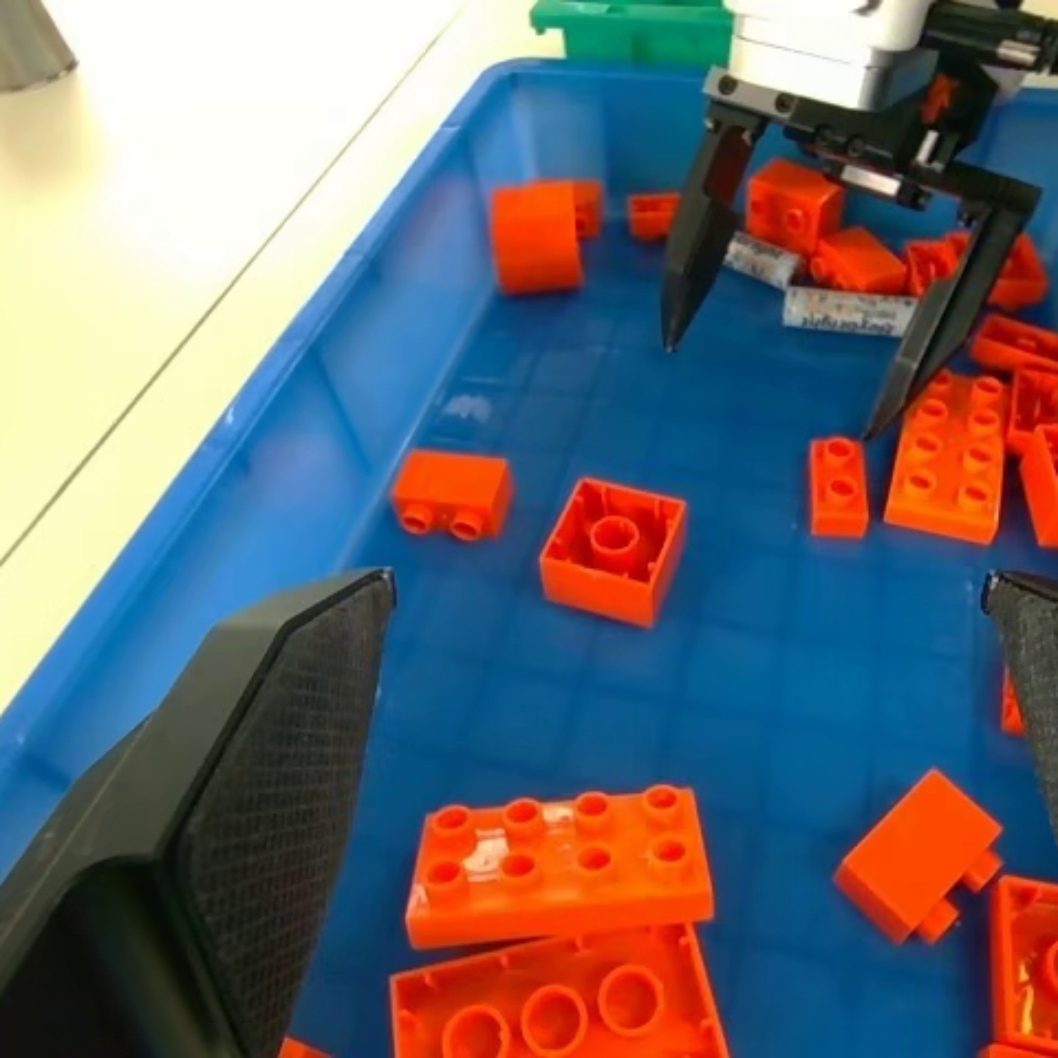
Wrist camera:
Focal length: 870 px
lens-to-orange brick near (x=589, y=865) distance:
0.17 meters.
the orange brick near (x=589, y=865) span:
0.06 meters.
